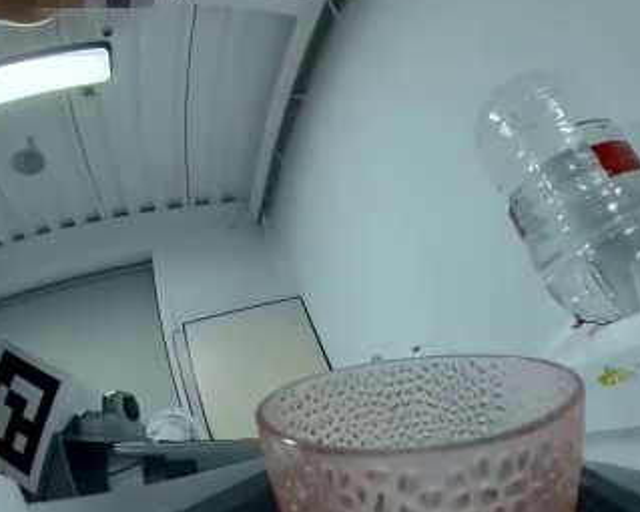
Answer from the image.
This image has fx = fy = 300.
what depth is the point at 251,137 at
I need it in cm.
233.2 cm, roughly.
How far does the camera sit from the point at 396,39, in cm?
110.2 cm.
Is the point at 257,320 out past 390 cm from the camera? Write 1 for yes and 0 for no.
0
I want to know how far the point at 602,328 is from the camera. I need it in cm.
That's 29.8 cm.
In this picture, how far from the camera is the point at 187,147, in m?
The camera is 2.232 m from the point at 187,147.
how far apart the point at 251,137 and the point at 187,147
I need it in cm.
45.9 cm
